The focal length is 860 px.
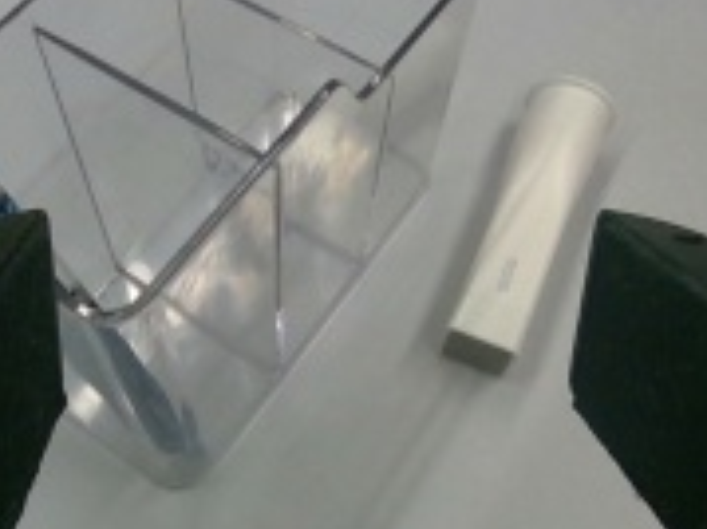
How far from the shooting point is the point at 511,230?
236 millimetres

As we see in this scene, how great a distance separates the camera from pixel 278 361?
0.221 metres

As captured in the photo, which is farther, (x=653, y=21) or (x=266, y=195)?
(x=653, y=21)

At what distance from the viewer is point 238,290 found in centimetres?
16.7

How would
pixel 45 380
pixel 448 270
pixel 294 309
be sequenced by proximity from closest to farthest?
pixel 45 380, pixel 294 309, pixel 448 270

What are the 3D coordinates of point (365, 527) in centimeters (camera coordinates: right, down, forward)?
(0.3, 6.6, 21.4)

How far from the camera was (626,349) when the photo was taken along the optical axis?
0.102 metres

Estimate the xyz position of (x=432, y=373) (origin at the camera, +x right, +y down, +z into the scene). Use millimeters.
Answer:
(21, 30, 237)

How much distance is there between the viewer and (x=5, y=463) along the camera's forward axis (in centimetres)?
8.5

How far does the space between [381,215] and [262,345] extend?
0.181 feet

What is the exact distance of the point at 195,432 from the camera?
0.194 metres

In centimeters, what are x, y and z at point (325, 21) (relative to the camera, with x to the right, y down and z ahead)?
(-0.8, -6.6, 23.8)

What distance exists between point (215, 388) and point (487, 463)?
7.8cm

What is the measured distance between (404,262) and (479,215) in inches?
1.14

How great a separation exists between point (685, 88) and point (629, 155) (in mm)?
36

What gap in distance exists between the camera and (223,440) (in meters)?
0.213

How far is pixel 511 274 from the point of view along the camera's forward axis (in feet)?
0.754

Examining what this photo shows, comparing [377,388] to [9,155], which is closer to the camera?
[9,155]

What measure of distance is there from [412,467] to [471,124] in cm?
11.8

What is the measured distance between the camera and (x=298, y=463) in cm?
22.1

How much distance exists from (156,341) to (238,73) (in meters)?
0.117

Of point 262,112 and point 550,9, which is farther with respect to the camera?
point 550,9

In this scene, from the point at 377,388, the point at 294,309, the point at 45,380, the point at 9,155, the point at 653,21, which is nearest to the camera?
the point at 45,380
